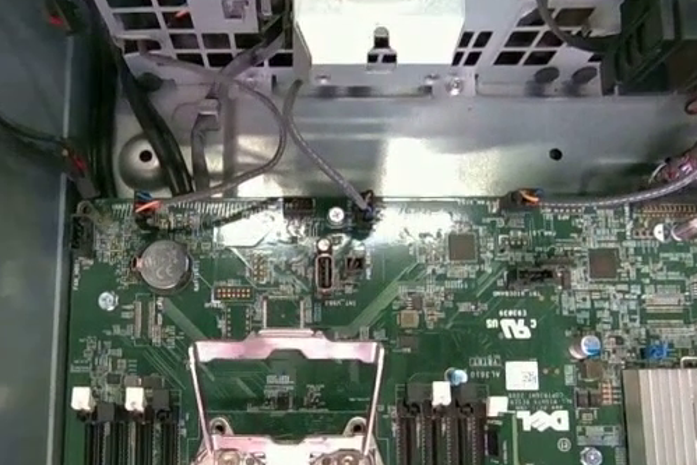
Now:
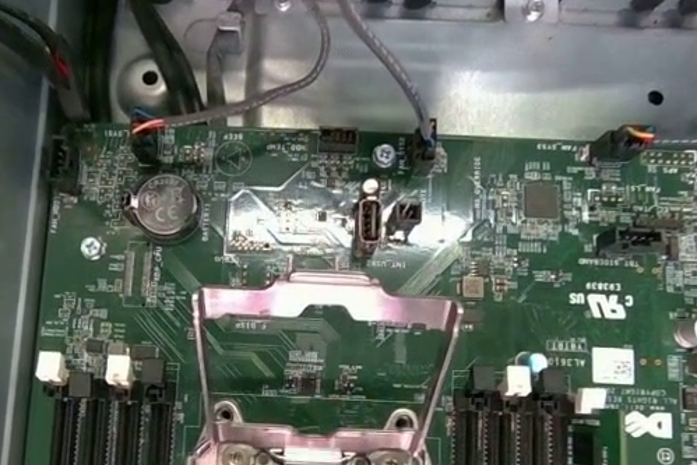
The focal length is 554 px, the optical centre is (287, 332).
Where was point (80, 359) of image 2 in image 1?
[102, 389]
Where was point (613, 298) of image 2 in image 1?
[521, 321]
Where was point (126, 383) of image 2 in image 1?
[141, 408]
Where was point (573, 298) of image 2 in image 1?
[489, 323]
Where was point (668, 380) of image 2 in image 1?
[565, 385]
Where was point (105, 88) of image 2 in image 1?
[109, 164]
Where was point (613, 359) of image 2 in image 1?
[521, 370]
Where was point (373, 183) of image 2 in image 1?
[326, 243]
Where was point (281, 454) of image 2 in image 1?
[263, 457]
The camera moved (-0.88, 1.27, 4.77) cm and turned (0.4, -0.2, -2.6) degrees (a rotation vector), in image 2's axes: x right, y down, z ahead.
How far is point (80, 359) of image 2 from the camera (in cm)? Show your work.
Same point in image 1: (102, 389)
Lens distortion: small
Corrected for the turn = (102, 389) rotated by (-0.4, 0.2, 2.6) degrees = (102, 384)
Shift in y = 384 - 359 = 25 px
Pixels from centre = 384 - 332 = 52 px
Depth = (focal length * move down - pixels from centre * move ahead) / shift = (554 * 1.27 - 52 * 4.77) / 25 = (703.58 - 248.04) / 25 = 455.54 / 25 = 18.2 cm
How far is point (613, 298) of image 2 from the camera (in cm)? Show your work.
Same point in image 1: (521, 321)
Lens distortion: small
Corrected for the turn = (521, 321) rotated by (-0.4, 0.2, 2.6) degrees = (523, 336)
Shift in x = 523 - 613 = -90 px
Pixels from centre = 523 - 287 = 236 px
Depth = (focal length * move right - pixels from centre * move ahead) / shift = (554 * (-0.88) - 236 * 4.77) / (-90) = (-487.52 - 1125.72) / (-90) = -1613.24 / (-90) = 17.9 cm
